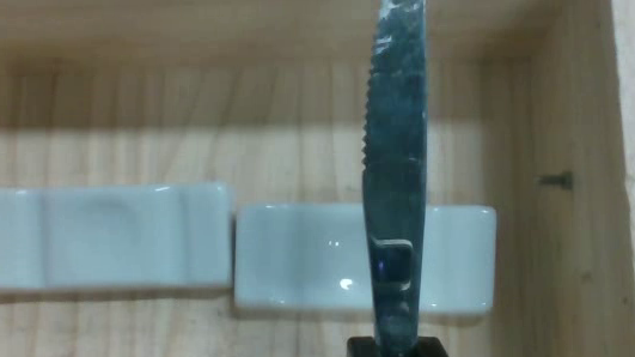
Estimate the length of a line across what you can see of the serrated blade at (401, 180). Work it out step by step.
True span: about 1.5 cm
Opposite edges: (362, 180), (426, 181)
Span in pixels = sqrt((426 - 362)^2 + (181 - 180)^2) = 64 px
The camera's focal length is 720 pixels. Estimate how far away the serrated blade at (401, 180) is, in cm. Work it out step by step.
Depth = focal length * true span / span in pixels = 720 * 1.5 / 64 = 16.9 cm
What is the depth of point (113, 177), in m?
0.34
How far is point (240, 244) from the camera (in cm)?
30.4
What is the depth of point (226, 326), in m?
0.32
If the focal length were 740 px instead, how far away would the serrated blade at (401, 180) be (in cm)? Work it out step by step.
Depth = focal length * true span / span in pixels = 740 * 1.5 / 64 = 17.3 cm
